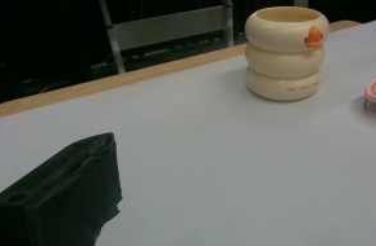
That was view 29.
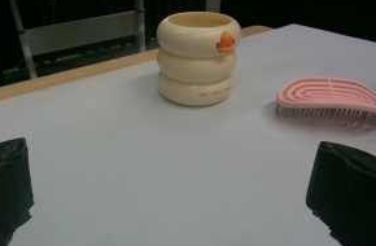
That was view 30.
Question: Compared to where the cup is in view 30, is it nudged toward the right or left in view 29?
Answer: Right.

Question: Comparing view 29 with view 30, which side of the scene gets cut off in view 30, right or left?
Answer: Left.

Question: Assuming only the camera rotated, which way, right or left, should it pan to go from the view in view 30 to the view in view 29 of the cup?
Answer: Left.

